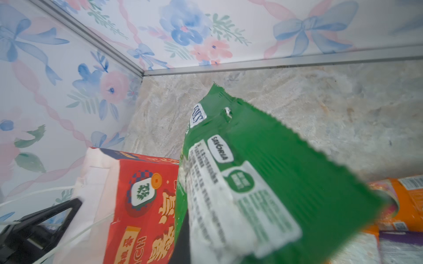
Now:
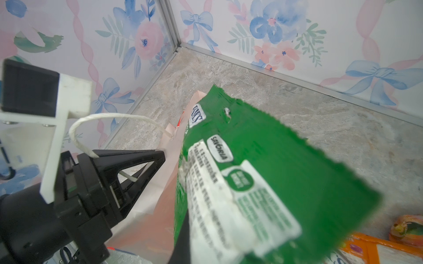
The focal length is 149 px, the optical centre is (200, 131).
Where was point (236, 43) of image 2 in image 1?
[177, 56]
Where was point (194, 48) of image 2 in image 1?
[154, 73]
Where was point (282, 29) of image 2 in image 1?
[196, 30]
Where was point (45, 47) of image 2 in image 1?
[36, 138]
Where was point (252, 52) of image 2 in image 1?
[192, 57]
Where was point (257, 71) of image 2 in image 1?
[204, 71]
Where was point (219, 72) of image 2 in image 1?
[173, 87]
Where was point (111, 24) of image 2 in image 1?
[76, 94]
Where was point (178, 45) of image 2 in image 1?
[143, 75]
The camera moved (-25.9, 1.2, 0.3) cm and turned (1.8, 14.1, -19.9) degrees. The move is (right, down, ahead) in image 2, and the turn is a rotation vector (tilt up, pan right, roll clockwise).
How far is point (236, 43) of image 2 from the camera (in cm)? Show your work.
In image 1: (177, 56)
Lens distortion: small, but non-square pixels can throw off triangulation
Estimated depth: about 54.0 cm
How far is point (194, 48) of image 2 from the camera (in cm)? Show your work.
In image 1: (154, 73)
Lens distortion: small, but non-square pixels can throw off triangulation
Estimated depth: about 64.7 cm
